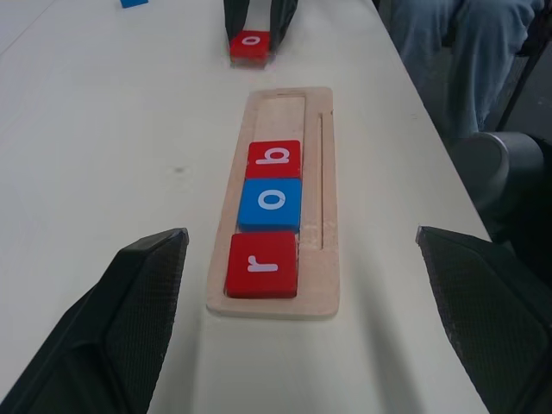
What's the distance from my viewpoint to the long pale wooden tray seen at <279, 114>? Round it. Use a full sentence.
Seen from the camera, the long pale wooden tray seen at <279, 114> lies at a depth of 22 centimeters.
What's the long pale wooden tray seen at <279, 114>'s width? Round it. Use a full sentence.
The span of the long pale wooden tray seen at <279, 114> from edge to edge is 6 centimeters.
